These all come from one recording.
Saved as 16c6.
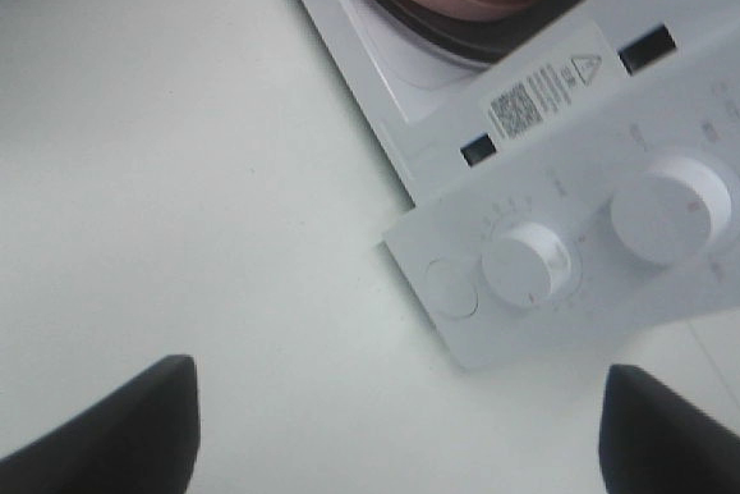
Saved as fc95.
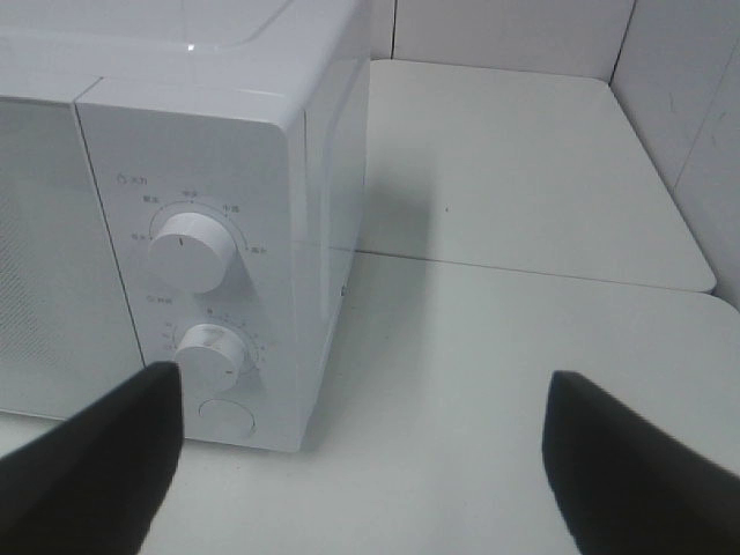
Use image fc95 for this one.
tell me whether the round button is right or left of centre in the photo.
Left.
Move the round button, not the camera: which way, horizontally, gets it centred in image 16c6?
Left.
